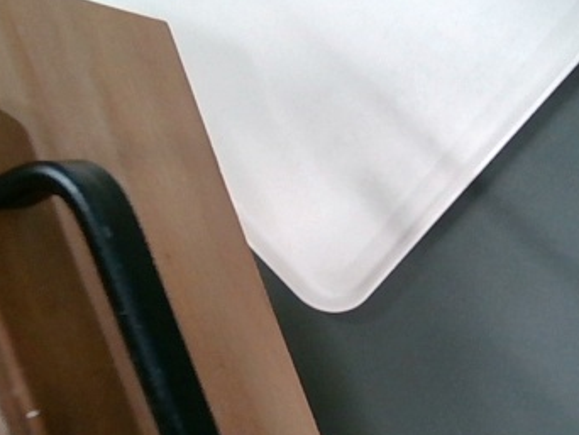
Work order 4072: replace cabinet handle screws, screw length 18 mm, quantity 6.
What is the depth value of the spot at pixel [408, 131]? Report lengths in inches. 15.1
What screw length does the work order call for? 18 mm
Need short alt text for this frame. Wooden piece beside a white rounded-corner panel
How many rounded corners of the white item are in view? One
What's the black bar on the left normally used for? It's a handle for gripping and pulling or lifting the thing it's attached to.
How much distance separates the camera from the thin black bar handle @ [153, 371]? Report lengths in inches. 5.7
